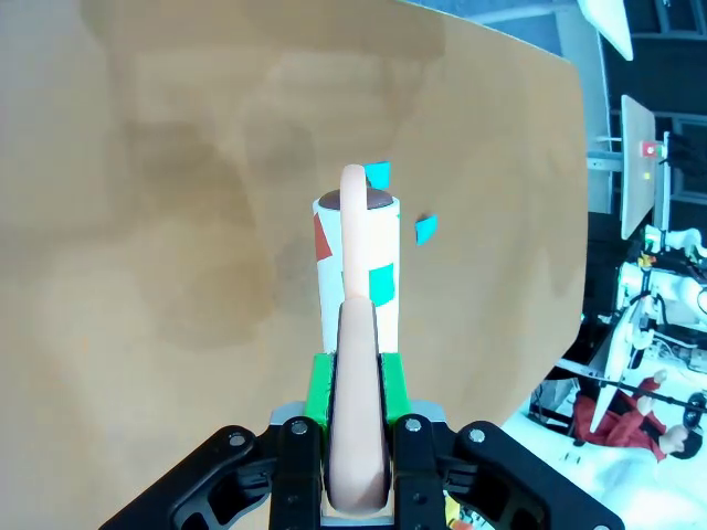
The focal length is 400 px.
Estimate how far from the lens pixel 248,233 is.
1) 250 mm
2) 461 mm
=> 1
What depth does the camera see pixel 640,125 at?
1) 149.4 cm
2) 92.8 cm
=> 1
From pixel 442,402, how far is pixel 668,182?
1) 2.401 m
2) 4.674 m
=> 2
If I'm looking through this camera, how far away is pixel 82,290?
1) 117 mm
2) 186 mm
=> 2
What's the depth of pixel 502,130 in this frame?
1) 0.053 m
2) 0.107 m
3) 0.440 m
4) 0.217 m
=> 3
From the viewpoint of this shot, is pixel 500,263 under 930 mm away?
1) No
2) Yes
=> 2
